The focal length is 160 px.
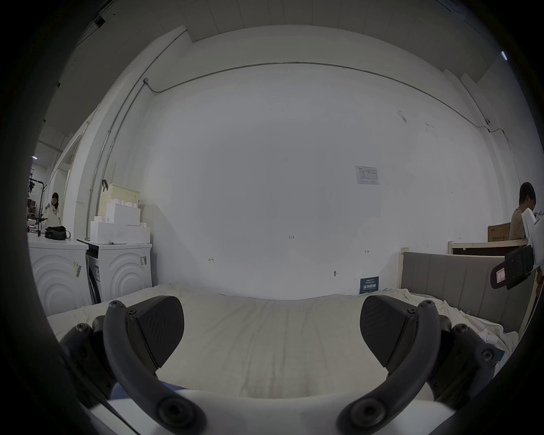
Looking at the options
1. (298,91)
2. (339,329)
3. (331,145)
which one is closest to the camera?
(339,329)

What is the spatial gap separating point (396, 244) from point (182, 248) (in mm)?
1847

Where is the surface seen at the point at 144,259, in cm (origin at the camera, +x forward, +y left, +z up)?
(105.7, 110.0, -35.7)

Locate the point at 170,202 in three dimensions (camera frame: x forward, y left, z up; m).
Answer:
(1.321, 0.972, 0.144)

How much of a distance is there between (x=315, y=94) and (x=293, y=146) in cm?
76.9

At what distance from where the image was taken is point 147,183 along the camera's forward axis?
4.548ft

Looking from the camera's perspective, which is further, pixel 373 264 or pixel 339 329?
pixel 373 264

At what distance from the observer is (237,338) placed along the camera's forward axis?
54.8cm

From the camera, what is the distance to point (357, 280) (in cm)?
109.3

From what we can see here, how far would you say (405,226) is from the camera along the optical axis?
1103mm

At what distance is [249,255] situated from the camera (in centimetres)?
119.4

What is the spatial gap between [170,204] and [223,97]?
1.305 metres

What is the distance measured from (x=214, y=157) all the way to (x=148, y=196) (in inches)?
33.38

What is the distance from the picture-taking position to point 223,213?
1.255 m

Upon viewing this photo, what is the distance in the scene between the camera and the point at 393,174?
3.835ft

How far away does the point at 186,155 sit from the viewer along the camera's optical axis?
1.364 metres

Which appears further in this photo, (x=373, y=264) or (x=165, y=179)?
(x=165, y=179)

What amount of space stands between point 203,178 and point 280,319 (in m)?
1.236

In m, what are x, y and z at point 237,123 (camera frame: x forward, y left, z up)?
(1.351, 0.340, 0.910)

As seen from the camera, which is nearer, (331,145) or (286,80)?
(331,145)

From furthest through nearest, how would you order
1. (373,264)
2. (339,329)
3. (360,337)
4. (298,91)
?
(298,91)
(373,264)
(339,329)
(360,337)

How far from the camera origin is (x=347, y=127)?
126.0 cm

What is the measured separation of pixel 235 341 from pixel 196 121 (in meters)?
1.920
